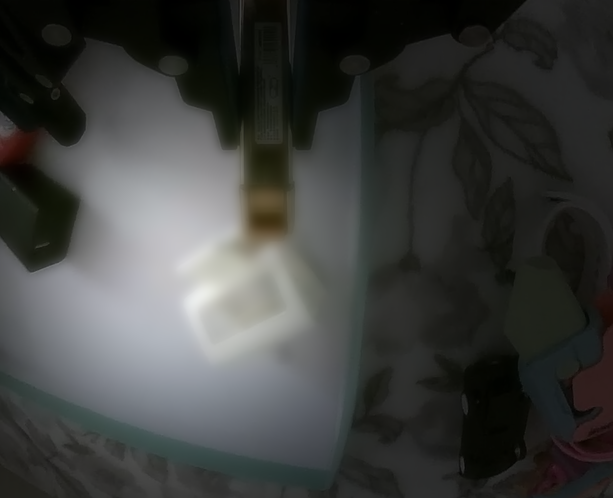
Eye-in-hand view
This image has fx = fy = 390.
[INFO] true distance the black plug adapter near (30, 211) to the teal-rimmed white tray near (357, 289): 0.161 m
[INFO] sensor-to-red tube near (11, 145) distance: 0.163 m
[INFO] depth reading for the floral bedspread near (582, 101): 0.129 m
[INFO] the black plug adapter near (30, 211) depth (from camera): 0.156 m
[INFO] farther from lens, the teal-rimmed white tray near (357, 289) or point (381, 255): point (381, 255)
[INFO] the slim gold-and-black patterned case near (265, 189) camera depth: 0.112 m
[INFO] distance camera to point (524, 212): 0.149 m
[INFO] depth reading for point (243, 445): 0.195 m
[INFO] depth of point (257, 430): 0.200 m
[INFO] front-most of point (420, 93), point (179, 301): point (420, 93)
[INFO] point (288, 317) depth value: 0.143 m
